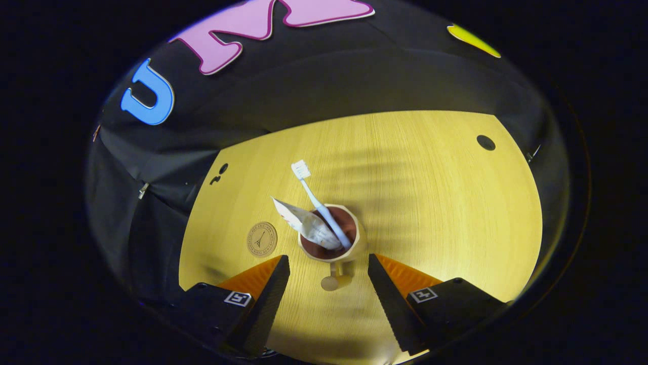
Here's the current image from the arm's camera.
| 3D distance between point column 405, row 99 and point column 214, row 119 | 53.3 centimeters |
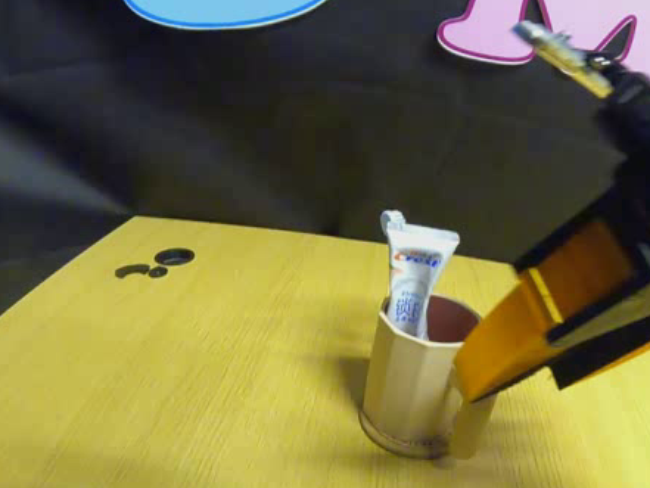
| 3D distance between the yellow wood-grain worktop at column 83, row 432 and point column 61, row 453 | 2.8 centimeters |
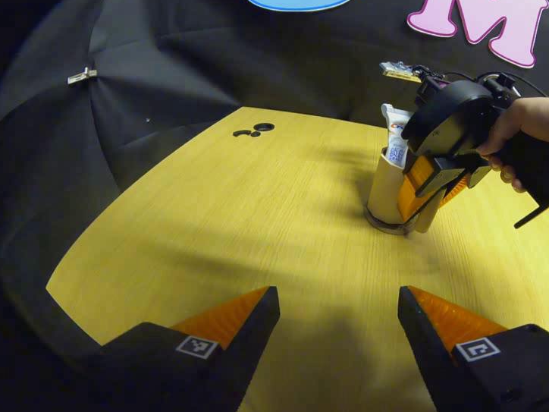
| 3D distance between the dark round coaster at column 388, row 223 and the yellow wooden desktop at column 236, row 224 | 21.6 centimeters |
